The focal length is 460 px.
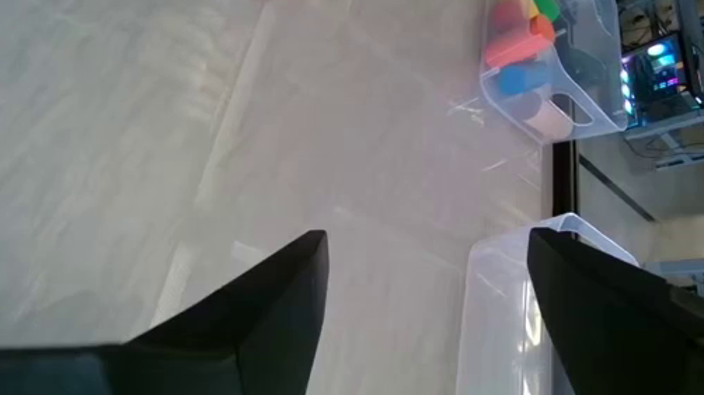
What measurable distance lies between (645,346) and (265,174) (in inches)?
8.74

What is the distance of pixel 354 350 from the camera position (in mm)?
274

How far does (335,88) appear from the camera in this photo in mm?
309

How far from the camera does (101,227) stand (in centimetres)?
20.8

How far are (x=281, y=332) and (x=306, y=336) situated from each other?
1.5 centimetres

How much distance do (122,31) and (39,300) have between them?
0.131 metres

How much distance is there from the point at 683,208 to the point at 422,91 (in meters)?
4.144

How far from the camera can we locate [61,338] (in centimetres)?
19.1

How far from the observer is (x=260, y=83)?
273 mm

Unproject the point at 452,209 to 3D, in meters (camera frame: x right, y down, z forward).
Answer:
(0.081, 0.009, 0.357)

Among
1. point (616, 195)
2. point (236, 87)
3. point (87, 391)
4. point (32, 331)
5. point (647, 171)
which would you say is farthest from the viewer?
point (647, 171)

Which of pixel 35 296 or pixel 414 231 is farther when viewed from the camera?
pixel 414 231

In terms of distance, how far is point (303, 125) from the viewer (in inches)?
11.26

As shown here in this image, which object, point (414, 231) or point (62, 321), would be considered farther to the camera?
point (414, 231)

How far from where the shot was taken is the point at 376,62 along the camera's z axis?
0.340m

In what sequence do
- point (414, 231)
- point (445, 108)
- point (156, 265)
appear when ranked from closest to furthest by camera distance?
point (156, 265) < point (414, 231) < point (445, 108)

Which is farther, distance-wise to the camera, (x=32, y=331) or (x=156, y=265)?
(x=156, y=265)

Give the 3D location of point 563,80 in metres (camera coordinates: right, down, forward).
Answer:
(0.179, -0.099, 0.365)

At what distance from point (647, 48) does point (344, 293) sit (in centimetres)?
335.5

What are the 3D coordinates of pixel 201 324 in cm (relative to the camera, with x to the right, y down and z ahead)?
(-2.0, 1.7, 6.4)

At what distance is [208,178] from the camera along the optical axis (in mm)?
241

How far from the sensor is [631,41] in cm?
324.1

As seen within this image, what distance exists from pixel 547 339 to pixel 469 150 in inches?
7.28
